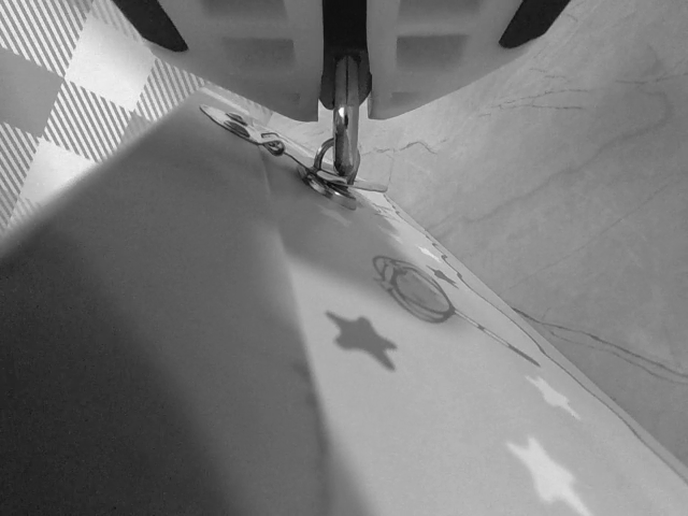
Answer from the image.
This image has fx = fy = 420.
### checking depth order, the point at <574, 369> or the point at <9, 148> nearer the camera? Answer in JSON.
{"result": "point at <574, 369>"}

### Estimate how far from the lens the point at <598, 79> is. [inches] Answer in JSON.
{"result_in": 3.7}

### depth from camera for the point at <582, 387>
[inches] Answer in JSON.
{"result_in": 2.6}

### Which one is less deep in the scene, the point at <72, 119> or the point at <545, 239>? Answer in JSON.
{"result": "point at <545, 239>"}

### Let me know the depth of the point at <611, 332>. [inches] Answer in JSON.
{"result_in": 2.7}

